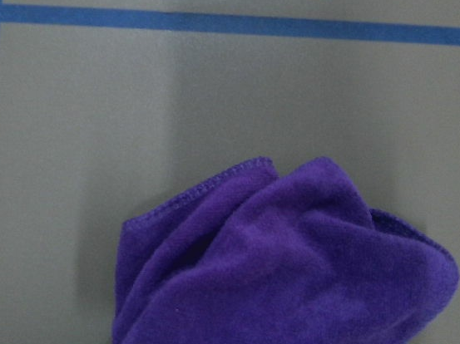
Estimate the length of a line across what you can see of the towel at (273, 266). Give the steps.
Real size ≈ 15.9 cm
Opposite edges: (116, 266), (457, 266)
Apparent size = 457 − 116 = 341 px
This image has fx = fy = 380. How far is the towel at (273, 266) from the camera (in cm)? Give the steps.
Distance = focal length × real size ÷ apparent size = 380 × 15.9 ÷ 341 = 17.7 cm
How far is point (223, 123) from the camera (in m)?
0.209
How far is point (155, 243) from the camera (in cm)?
18.3
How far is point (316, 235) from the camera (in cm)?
17.4
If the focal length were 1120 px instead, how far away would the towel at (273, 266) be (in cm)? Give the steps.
Distance = focal length × real size ÷ apparent size = 1120 × 15.9 ÷ 341 = 52.2 cm
